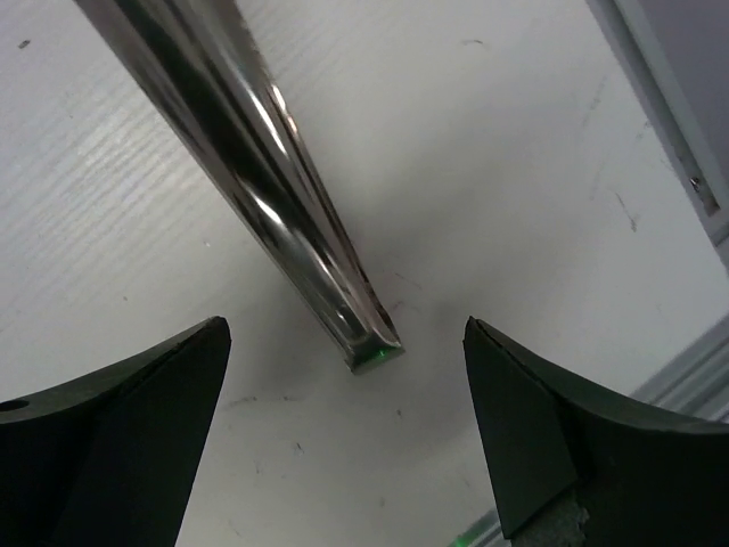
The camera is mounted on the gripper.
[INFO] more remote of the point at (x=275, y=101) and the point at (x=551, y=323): The point at (x=551, y=323)
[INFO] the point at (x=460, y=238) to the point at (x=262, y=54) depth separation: 3 centimetres
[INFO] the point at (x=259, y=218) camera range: 18 centimetres
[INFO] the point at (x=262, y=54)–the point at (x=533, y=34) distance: 12 centimetres
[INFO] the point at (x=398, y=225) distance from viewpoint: 20 centimetres
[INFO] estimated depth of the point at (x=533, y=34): 19 centimetres
